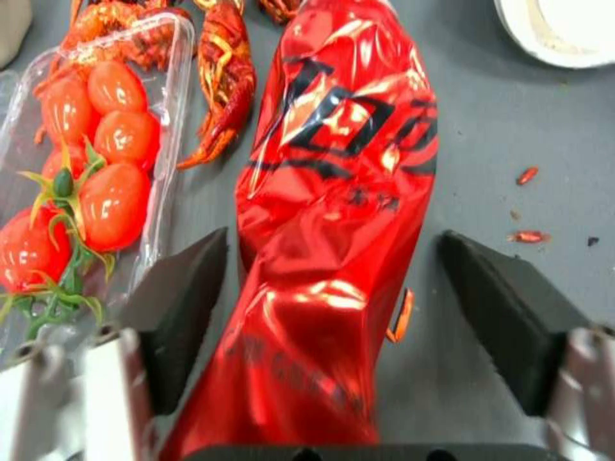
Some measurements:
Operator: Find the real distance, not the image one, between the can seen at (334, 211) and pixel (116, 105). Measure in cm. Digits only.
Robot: 13.8
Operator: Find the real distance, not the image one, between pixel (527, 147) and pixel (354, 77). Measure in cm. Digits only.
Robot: 8.5
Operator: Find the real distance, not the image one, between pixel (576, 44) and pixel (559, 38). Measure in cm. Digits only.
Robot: 0.7
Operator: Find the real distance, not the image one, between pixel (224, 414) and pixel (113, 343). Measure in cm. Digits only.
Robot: 2.9
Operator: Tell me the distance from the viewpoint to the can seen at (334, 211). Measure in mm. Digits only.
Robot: 92
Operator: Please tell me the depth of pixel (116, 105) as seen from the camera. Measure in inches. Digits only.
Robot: 6.4
